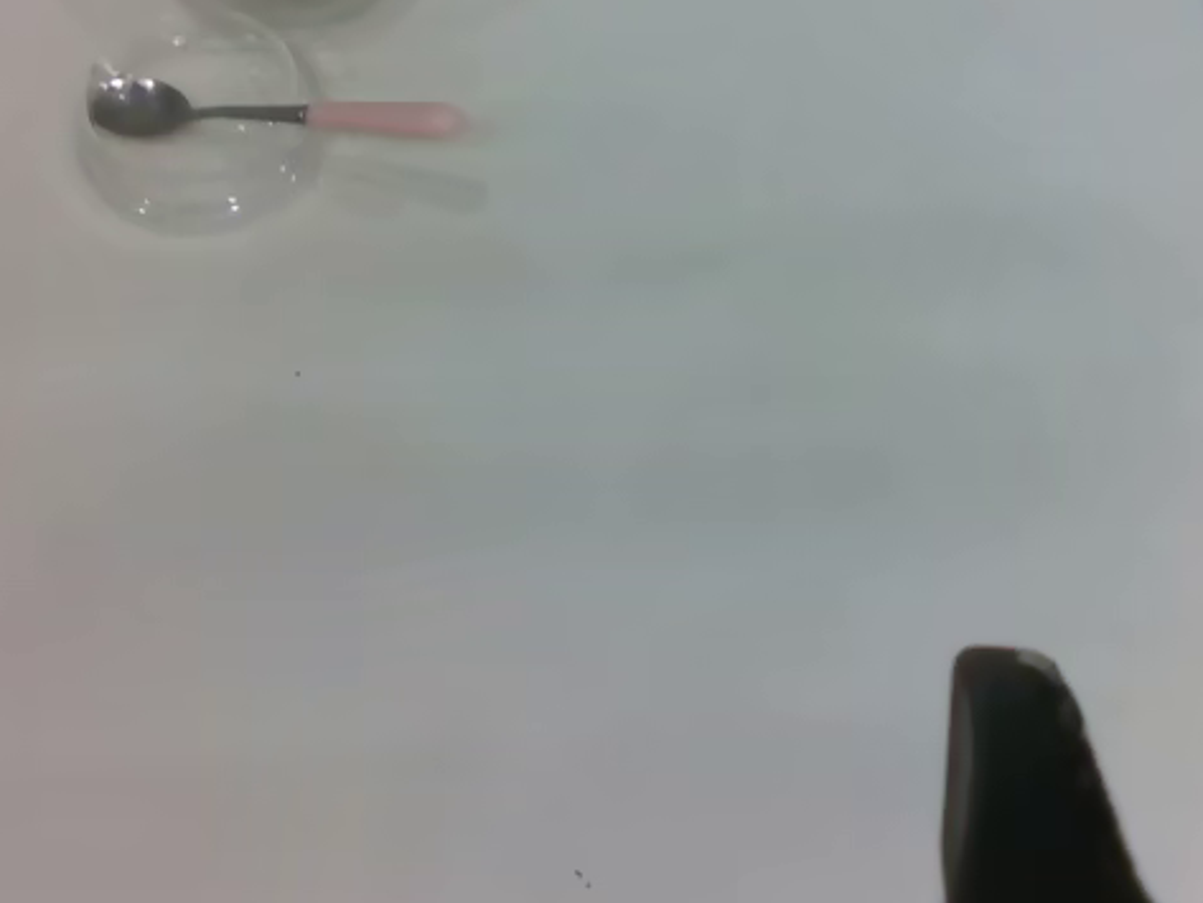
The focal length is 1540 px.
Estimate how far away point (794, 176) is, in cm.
55.0
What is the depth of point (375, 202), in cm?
54.2
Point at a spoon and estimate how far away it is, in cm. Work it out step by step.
Position in the image: (125, 105)
Edge pixels: (87, 102), (452, 134)
Span in pixels = sqrt((452 - 87)^2 + (134 - 102)^2) = 366 px
Physical span: about 13.0 cm
Distance = focal length * physical span / span in pixels = 1540 * 13.0 / 366 = 54.7 cm
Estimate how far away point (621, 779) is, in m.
0.45
